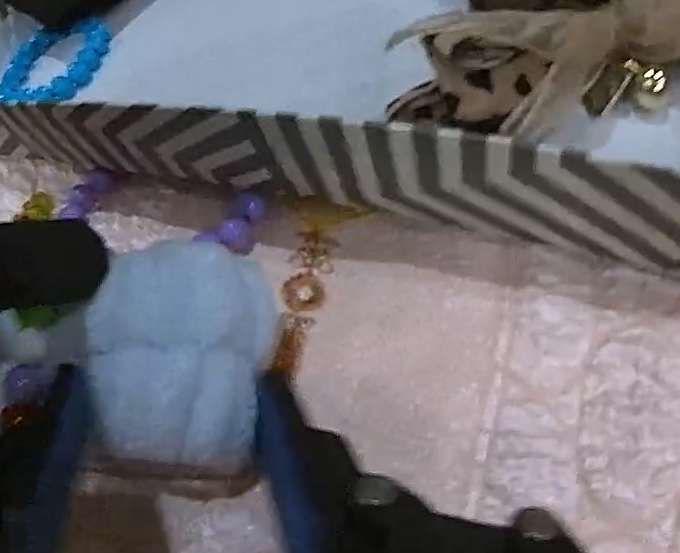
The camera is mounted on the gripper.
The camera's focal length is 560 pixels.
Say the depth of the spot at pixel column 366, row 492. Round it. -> 0.08 m
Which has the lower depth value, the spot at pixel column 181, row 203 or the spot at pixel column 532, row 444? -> the spot at pixel column 532, row 444
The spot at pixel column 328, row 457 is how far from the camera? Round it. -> 0.09 m
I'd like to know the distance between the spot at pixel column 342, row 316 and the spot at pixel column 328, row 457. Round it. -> 0.05 m
